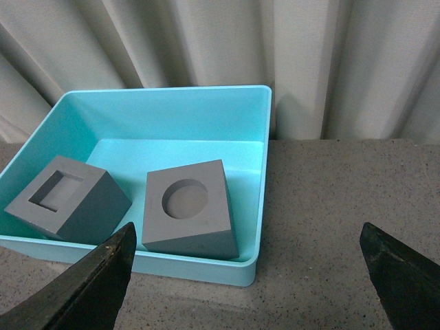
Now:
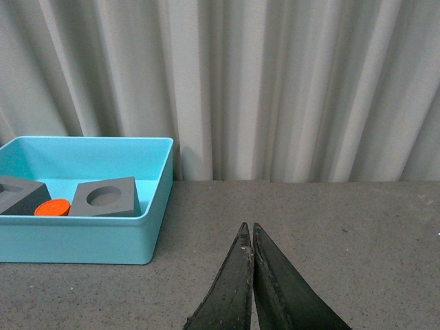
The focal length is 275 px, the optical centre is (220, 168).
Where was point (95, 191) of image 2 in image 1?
[173, 185]
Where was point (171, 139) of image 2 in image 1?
[267, 88]
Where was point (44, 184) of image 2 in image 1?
[106, 172]
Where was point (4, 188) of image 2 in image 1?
[63, 175]
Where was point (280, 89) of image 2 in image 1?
out of view
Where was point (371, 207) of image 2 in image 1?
out of view
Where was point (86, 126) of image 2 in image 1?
[146, 73]
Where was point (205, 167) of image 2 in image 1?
[314, 122]
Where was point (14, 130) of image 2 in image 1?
[61, 86]
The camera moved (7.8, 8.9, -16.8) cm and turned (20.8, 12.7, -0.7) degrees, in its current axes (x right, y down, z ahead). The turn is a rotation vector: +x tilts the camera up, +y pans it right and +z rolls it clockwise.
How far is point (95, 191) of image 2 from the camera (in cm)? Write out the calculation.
Match in image 1: (173, 185)
Lens distortion: small
With the camera's turn undone = (173, 185) rotated by (-20.8, -12.7, 0.7) degrees = (97, 297)
Shift in y = 297 − 191 = 106 px
Pixels from centre = 297 − 168 = 129 px
Depth = (focal length × move down − pixels from centre × move ahead) / shift = (275 × 8.9 − 129 × (-16.8)) / 106 = (2447.5 − (-2167.2)) / 106 = 4614.7 / 106 = 43.5 cm
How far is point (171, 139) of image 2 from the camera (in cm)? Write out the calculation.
Match in image 1: (267, 88)
Lens distortion: small
With the camera's turn undone = (267, 88) rotated by (-20.8, -12.7, 0.7) degrees = (205, 191)
Shift in y = 191 − 139 = 52 px
Pixels from centre = 191 − 168 = 23 px
Depth = (focal length × move down − pixels from centre × move ahead) / shift = (275 × 8.9 − 23 × (-16.8)) / 52 = (2447.5 − (-386.4)) / 52 = 2833.9 / 52 = 54.5 cm
